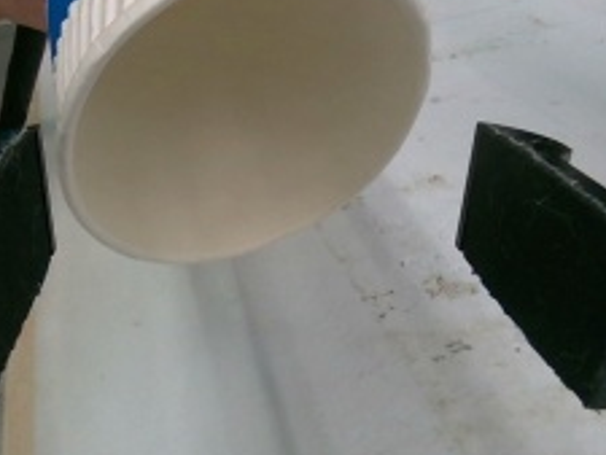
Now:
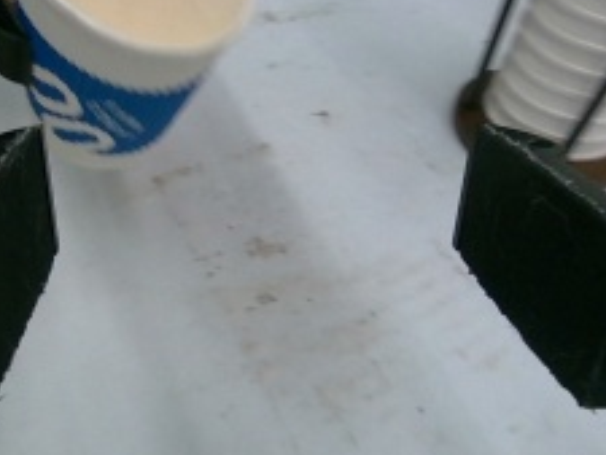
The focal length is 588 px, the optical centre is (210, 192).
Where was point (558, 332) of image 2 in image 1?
on the gripper
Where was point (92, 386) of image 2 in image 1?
[239, 441]
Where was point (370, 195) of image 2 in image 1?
hidden
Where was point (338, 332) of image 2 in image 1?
[566, 393]
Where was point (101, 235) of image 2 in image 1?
[247, 270]
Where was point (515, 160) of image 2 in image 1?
on the gripper
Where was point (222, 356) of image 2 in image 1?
[405, 415]
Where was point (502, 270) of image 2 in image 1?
on the gripper
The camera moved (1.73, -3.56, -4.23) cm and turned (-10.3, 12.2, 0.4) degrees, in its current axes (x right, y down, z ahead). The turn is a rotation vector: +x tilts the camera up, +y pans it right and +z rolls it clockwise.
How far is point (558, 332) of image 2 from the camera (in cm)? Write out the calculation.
Match in image 1: it moves with the camera, so can't triangulate
Estimated depth ≈ 8.4 cm
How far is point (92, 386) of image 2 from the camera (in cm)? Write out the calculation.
Match in image 1: (239, 441)
Lens distortion: small
Without the rotation = (239, 441) rotated by (10.3, -12.2, -0.4) degrees = (116, 326)
Shift in y = 326 - 386 = -60 px
Pixels from centre = 326 - 192 = 134 px
Depth = (focal length · move down - pixels from centre · move ahead) / shift = (588 · (-3.56) - 134 · (-4.23)) / (-60) = (-2093.28 - (-566.82)) / (-60) = -1526.46 / (-60) = 25.4 cm
